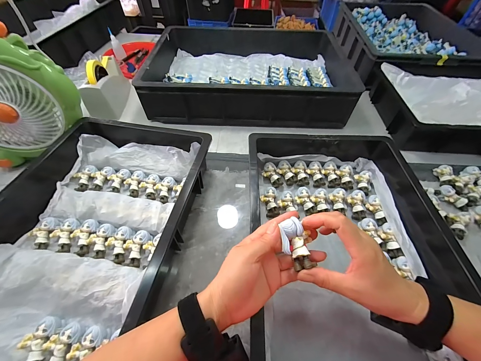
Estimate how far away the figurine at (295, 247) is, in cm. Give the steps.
Edges: (287, 219), (303, 270)
True size ≈ 6.5 cm
Size in the image = √((303 - 287)² + (270 - 219)²) = 53 px
Focal length ≈ 210 px
Depth = focal length · true size / size in the image = 210 · 6.5 / 53 = 25.8 cm
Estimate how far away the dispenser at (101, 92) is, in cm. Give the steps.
Edges: (104, 56), (104, 119)
True size ≈ 18.7 cm
Size in the image = 119 - 56 = 63 px
Depth = focal length · true size / size in the image = 210 · 18.7 / 63 = 62.3 cm
